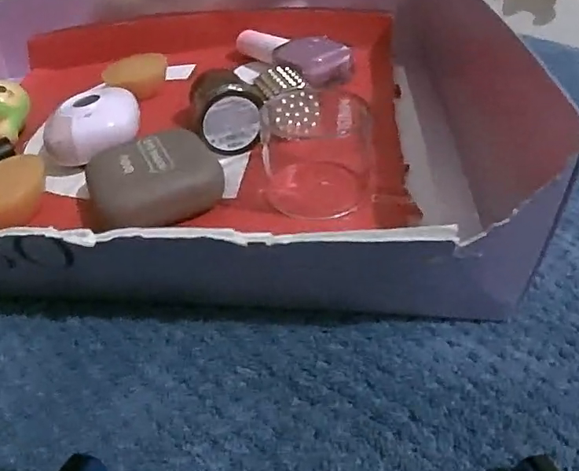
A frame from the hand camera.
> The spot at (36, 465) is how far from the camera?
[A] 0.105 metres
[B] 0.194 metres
A
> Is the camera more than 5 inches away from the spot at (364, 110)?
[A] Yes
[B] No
A
